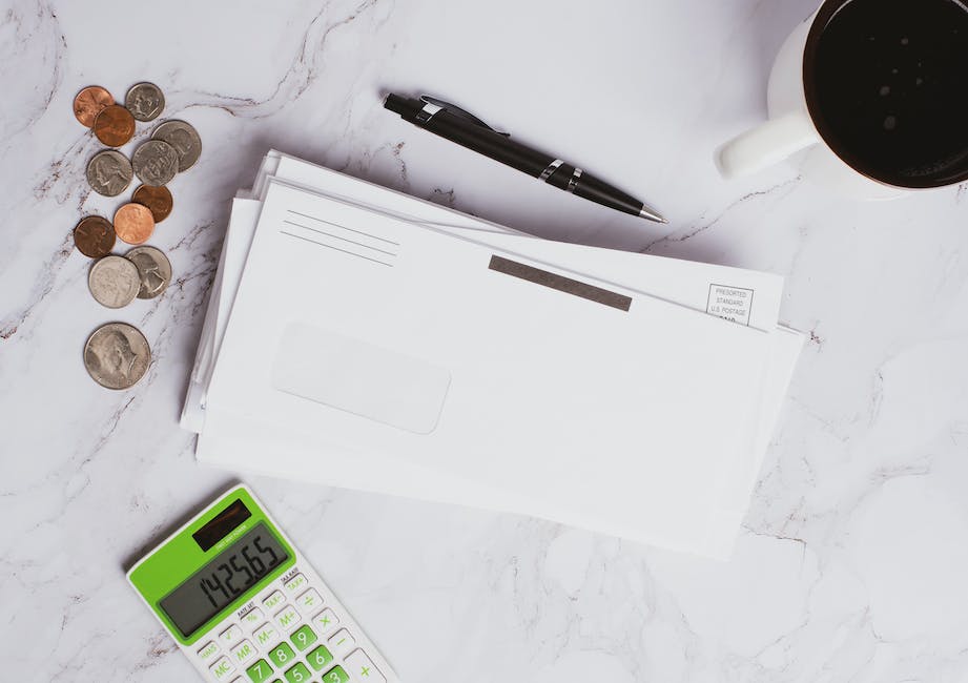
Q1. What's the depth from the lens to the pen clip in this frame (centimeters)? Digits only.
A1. 46.2

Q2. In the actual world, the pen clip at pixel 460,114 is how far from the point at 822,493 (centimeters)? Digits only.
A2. 25.4

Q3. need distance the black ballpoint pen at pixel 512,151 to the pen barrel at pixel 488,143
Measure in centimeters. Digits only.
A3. 1.2

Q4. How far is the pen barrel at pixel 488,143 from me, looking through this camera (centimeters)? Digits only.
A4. 45.9

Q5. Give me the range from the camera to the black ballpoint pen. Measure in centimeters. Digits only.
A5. 46.0

